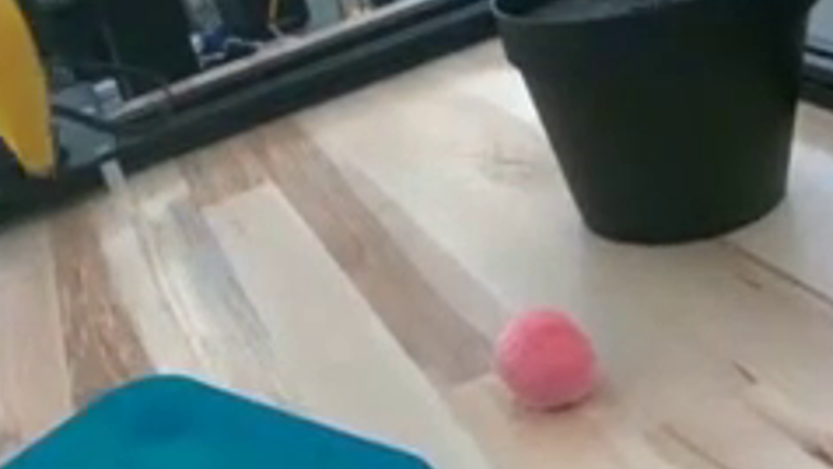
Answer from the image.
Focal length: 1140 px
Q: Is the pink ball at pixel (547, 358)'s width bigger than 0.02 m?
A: Yes
